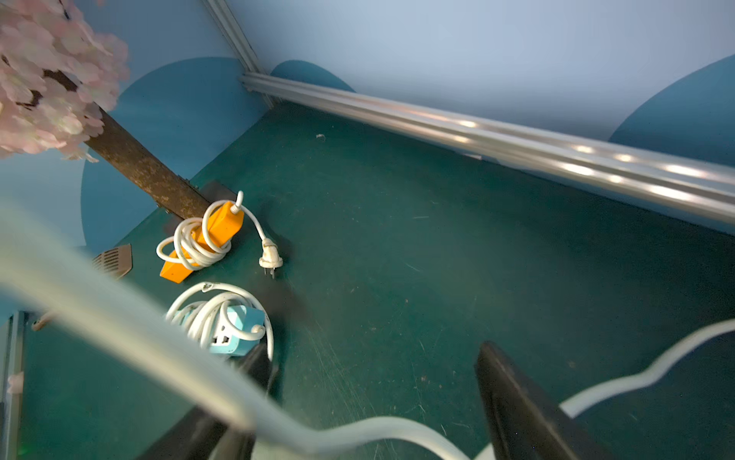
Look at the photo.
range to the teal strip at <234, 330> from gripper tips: 26 cm
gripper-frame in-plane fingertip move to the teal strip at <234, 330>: left 16 cm and down 15 cm
